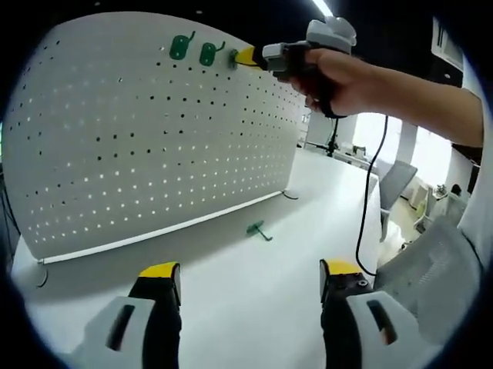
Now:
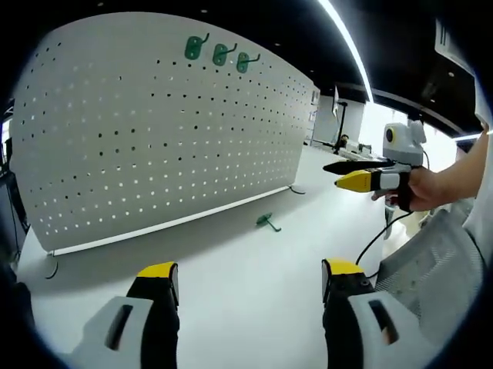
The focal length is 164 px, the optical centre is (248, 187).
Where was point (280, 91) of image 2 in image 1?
[272, 93]
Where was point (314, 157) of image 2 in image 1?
[307, 160]
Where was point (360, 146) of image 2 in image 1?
[355, 148]
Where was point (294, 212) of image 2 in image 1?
[287, 219]
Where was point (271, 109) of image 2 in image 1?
[262, 111]
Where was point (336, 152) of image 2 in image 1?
[330, 154]
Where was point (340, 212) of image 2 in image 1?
[335, 218]
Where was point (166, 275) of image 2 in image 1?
on the gripper
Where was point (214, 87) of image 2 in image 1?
[202, 89]
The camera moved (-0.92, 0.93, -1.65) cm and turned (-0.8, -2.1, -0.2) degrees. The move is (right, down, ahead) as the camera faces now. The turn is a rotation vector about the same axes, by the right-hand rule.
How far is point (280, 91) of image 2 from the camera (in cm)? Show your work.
Match in image 1: (272, 93)
Lens distortion: too large to triangulate
Estimated depth: about 33.9 cm
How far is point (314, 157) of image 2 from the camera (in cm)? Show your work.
Match in image 1: (307, 160)
Lens distortion: too large to triangulate
Estimated depth: about 123.0 cm
